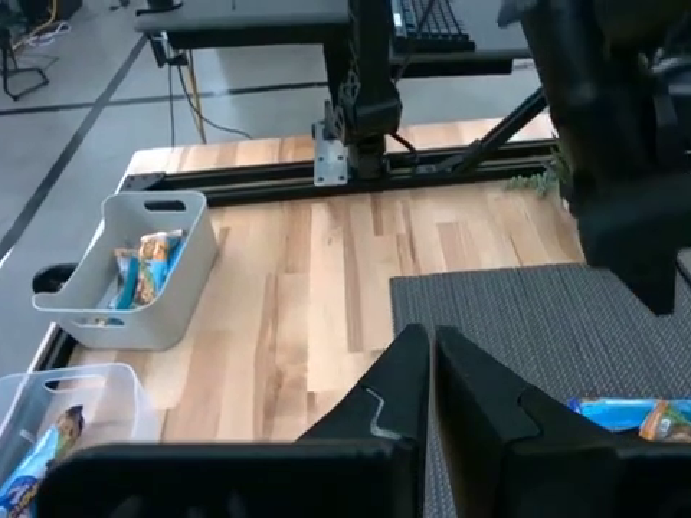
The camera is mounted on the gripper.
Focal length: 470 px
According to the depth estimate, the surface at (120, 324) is 20.1 inches from the camera.
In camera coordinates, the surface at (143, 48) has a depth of 135.5 inches.
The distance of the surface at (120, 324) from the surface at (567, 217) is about 22.5 inches.
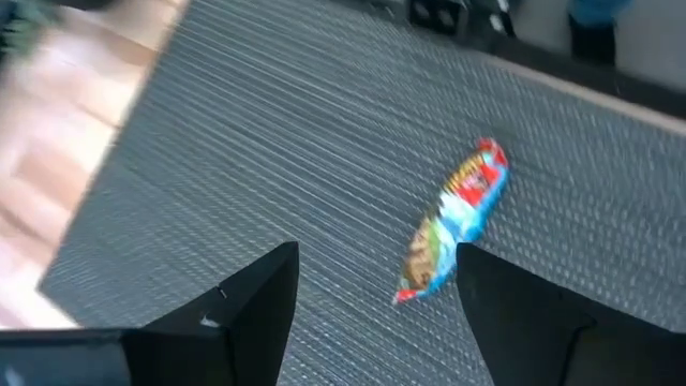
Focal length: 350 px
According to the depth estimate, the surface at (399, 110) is 10.3 inches from the camera.
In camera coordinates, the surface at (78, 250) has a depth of 12.7 inches.
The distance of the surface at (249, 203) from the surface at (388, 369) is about 6.5 inches.
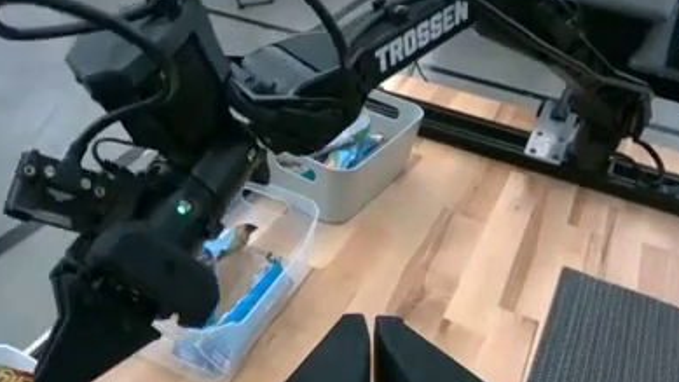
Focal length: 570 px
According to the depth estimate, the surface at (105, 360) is 10.8 inches from the camera.
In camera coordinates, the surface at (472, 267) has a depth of 21.4 inches.
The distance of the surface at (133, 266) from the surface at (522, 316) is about 14.5 inches.
